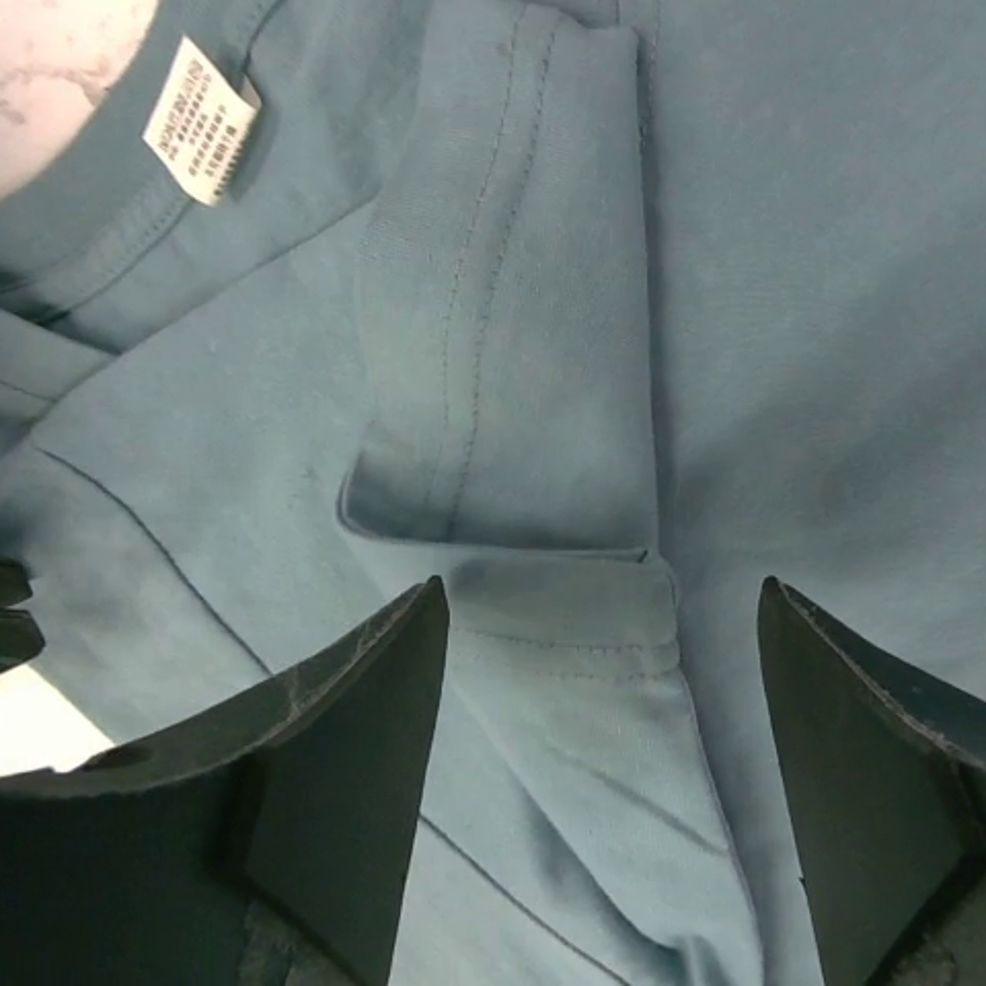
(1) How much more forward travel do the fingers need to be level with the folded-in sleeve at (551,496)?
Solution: 2.6 cm ahead.
